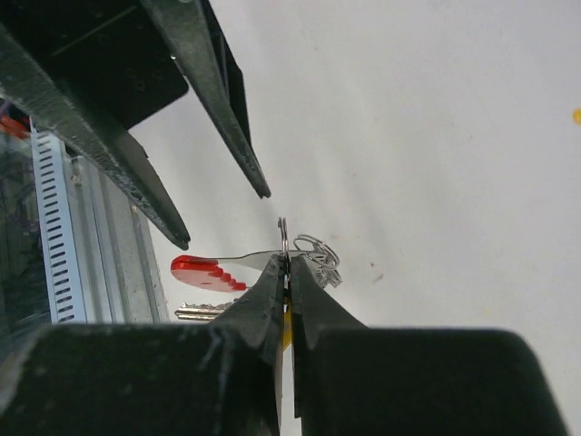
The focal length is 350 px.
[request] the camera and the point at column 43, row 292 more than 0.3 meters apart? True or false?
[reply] true
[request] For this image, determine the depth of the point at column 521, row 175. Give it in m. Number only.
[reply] 0.422
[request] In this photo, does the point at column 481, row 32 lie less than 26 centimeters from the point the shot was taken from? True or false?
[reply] false
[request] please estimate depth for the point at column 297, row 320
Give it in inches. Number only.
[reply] 3.3
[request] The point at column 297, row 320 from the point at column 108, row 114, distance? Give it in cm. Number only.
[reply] 13.3
